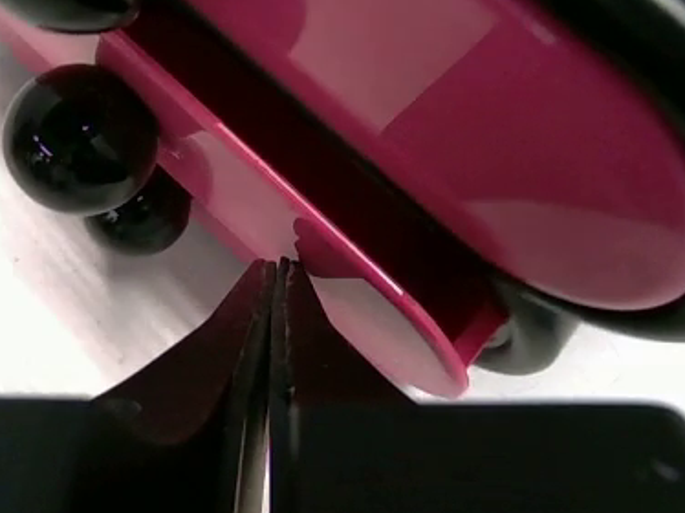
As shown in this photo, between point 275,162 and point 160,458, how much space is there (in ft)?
0.266

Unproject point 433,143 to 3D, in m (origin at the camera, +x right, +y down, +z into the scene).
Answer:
(0.012, -0.015, 0.096)

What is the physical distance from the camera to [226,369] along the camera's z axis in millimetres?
91

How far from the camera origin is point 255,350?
0.099 m

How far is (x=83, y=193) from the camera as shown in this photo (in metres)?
0.139

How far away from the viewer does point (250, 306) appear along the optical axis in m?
0.116

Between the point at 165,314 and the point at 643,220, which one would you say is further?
the point at 165,314

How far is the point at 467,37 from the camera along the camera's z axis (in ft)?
0.249

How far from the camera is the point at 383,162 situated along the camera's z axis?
0.110 m

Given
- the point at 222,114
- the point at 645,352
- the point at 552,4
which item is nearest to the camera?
the point at 552,4

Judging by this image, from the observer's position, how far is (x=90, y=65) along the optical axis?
14.1 centimetres

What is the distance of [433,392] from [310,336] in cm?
4.7

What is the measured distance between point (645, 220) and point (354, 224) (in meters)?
0.050

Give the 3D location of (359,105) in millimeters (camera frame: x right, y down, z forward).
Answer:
(2, -22, 102)

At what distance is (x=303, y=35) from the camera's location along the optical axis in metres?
0.098

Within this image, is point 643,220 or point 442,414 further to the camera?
point 643,220

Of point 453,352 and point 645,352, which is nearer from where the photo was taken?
point 453,352

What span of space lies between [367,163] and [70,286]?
5.64 inches

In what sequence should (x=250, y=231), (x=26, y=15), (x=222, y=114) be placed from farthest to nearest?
(x=250, y=231) > (x=222, y=114) > (x=26, y=15)

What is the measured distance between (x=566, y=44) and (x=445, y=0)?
0.014 meters

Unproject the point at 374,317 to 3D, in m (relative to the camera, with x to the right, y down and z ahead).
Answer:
(0.006, 0.011, 0.133)

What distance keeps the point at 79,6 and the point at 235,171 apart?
48 mm

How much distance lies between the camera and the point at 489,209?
0.324ft
